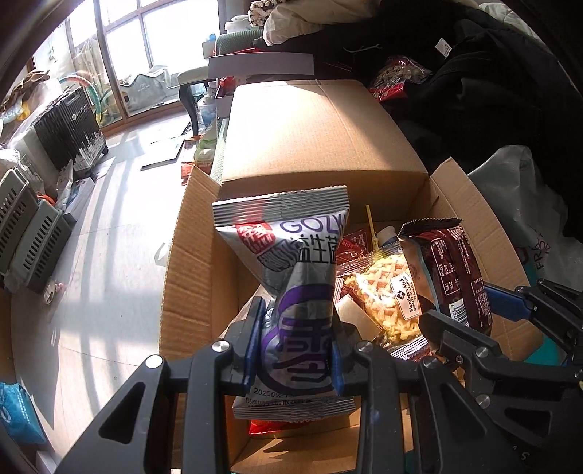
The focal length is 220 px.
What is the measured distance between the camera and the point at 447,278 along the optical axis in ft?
0.327

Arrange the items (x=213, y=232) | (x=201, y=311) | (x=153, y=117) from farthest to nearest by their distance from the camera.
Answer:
(x=153, y=117)
(x=213, y=232)
(x=201, y=311)

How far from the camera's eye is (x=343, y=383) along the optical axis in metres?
0.064

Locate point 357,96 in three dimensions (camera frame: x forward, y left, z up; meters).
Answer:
(0.285, -0.105, 0.237)

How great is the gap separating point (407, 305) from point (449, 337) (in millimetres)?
76

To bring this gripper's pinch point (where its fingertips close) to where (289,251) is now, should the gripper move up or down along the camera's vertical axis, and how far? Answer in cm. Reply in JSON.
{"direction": "up", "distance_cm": 3.3}

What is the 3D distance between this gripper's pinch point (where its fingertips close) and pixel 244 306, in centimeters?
9.0

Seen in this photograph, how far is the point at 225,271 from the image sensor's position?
191mm

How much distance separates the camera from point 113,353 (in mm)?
519

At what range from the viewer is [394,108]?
0.265 meters

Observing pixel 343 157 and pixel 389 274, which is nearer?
pixel 389 274

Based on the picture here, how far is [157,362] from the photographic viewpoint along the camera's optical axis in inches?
2.47

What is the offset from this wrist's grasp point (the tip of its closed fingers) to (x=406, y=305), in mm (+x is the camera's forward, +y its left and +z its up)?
(30, -94, -12)

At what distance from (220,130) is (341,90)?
331 mm

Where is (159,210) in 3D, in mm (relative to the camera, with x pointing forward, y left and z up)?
(835, 566, 154)

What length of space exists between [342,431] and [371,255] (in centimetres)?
17.4

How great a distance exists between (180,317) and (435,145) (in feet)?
1.106

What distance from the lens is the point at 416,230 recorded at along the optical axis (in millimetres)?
113

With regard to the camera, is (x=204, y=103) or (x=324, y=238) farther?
(x=204, y=103)

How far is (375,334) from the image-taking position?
16.2 cm

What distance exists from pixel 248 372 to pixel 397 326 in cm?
13.4

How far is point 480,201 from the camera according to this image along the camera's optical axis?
154 mm

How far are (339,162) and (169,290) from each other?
0.627ft

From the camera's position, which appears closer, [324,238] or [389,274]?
[324,238]

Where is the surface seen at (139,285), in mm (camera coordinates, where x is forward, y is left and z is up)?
(660, 545, -140)

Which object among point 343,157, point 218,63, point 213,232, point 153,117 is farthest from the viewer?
point 153,117

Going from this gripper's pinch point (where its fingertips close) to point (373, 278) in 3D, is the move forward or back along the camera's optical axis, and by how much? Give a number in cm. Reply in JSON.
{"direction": "forward", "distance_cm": 5.4}
